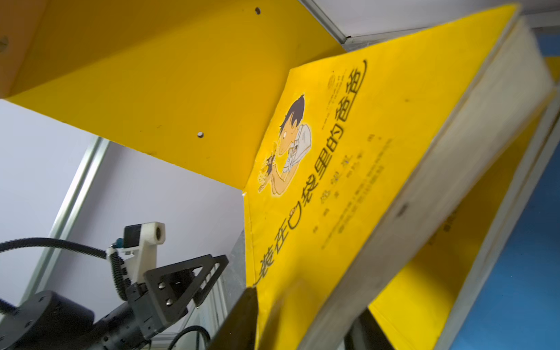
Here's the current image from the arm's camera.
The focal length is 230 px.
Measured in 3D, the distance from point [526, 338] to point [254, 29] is 0.29 metres.
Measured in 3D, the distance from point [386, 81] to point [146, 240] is 0.39 metres.
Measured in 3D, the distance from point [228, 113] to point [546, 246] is 0.25 metres.
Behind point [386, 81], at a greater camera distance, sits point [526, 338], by 0.02 metres.
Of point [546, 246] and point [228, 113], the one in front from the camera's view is point [546, 246].
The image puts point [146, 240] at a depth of 0.36 metres.
